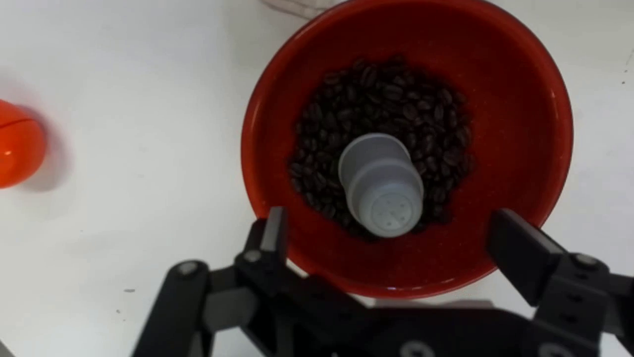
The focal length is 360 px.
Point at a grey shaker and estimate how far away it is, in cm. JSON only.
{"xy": [379, 173], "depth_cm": 17.9}
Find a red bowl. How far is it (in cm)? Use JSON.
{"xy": [525, 108], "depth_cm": 18.5}
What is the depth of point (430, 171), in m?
0.226
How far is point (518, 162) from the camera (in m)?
0.202
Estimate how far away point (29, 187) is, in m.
0.275
